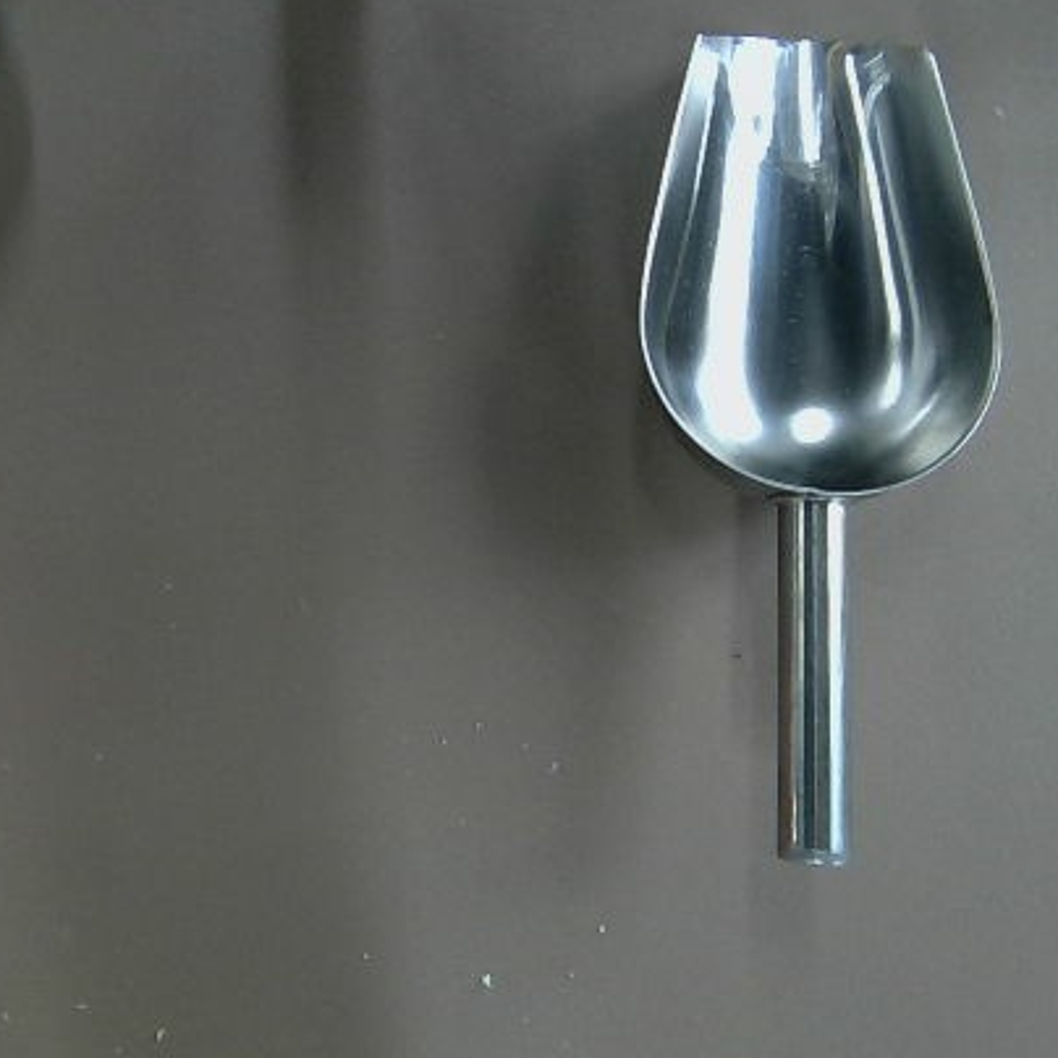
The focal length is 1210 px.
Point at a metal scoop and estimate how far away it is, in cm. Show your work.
Location: (820, 323)
Opposite edges: (819, 43), (819, 862)
Size in pixels = 862 - 43 = 819 px
Real size ≈ 23.3 cm
Depth = focal length * real size / size in pixels = 1210 * 23.3 / 819 = 34.4 cm
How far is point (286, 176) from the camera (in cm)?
36.6
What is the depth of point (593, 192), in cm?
36.6
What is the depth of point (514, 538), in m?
0.362
